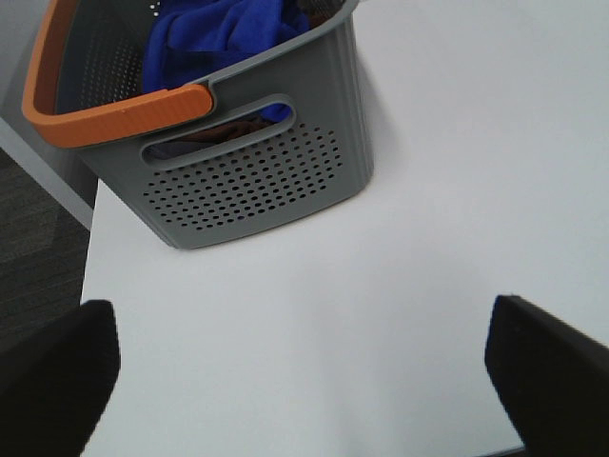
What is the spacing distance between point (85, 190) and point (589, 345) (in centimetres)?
61.1

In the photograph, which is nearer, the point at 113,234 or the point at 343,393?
the point at 343,393

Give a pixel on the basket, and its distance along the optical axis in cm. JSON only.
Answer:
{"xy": [258, 182], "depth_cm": 40.6}

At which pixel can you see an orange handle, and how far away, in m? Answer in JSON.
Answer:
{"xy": [115, 116], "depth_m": 0.319}

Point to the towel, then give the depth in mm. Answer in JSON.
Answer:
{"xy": [224, 32], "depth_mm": 557}

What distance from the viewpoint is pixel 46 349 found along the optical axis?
9.0cm

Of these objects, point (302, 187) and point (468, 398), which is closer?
point (468, 398)

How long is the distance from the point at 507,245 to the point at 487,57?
0.817 ft

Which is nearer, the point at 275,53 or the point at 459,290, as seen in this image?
the point at 275,53

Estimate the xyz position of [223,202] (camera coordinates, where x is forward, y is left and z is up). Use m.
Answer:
(0.415, 0.070, 0.005)

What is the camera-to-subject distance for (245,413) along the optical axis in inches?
14.30

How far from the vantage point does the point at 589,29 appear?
1.710ft

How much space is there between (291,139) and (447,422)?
0.237m

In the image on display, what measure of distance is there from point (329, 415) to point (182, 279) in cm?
19.3

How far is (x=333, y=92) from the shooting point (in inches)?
14.08

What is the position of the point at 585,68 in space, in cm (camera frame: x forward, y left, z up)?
(48.8, -29.1, 14.3)

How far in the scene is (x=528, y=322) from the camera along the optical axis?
103 millimetres

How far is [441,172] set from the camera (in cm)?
45.4

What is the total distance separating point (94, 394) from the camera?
10.7cm

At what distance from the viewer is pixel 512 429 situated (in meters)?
0.312
